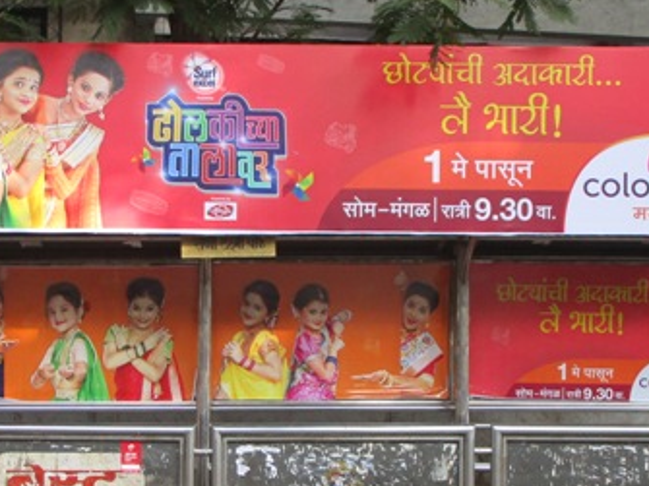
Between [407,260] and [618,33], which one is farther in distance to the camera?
[618,33]

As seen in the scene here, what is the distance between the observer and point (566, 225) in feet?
32.2

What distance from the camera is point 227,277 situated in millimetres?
10847

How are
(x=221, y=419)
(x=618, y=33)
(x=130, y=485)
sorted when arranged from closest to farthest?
(x=130, y=485) → (x=221, y=419) → (x=618, y=33)

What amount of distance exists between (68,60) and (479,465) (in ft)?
15.3

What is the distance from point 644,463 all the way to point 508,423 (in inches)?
98.6

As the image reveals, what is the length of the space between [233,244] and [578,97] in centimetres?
304

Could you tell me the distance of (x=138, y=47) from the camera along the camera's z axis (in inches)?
382

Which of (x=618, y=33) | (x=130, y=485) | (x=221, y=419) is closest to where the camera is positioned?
(x=130, y=485)

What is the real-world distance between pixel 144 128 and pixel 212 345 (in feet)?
7.09

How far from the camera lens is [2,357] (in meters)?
10.6

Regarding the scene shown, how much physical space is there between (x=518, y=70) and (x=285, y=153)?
2016mm

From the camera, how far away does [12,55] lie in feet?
31.4

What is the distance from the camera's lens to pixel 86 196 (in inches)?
375

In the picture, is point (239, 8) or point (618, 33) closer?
point (239, 8)

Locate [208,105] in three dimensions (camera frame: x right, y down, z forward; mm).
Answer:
(-940, -1100, 9729)

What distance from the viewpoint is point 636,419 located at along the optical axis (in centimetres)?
1120

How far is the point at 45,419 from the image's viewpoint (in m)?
10.6

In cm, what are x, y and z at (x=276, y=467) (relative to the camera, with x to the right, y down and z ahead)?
(-36, 168, 889)

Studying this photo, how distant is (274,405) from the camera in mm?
10650

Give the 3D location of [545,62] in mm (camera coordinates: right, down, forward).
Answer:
(1783, -1451, 10023)

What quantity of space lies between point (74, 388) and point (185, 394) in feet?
3.25
